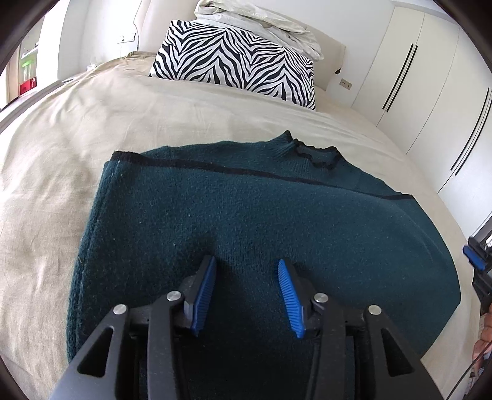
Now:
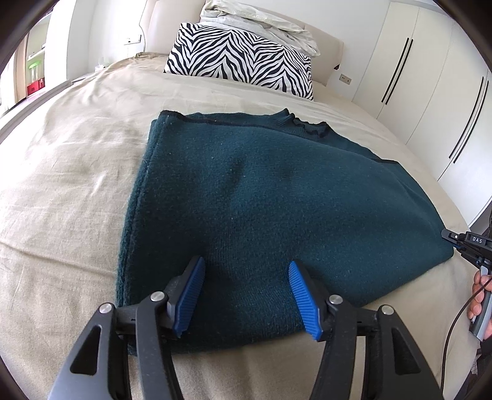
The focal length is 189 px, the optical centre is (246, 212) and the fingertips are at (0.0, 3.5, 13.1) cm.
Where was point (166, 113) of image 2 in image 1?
[117, 157]
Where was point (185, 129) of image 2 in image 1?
[141, 182]
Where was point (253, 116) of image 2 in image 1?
[243, 145]
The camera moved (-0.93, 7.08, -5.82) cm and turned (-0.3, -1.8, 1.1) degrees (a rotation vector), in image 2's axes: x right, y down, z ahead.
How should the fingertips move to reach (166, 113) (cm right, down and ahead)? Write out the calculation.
Match in image 1: (117, 157)
Lens distortion: too large to triangulate
Depth by eye ≈ 18.4 cm
Right of the camera ≈ -9.4 cm
Down from the camera ≈ -11.6 cm
Offset = (right, down, depth) - fingertips = (-9.4, -11.6, 18.4) - (0.0, 3.5, 13.1) = (-9.4, -15.1, 5.3) cm
If I closed now, would that point be between the fingertips? no
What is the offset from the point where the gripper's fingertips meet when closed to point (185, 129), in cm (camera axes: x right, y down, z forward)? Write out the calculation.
Match in image 1: (141, 182)
Lens distortion: too large to triangulate
Depth by eye ≈ 18.3 cm
Right of the camera ≈ -6.6 cm
Down from the camera ≈ -9.0 cm
Offset = (right, down, depth) - fingertips = (-6.6, -9.0, 18.3) - (0.0, 3.5, 13.1) = (-6.6, -12.5, 5.2) cm
If I closed now, would that point be between the fingertips? no
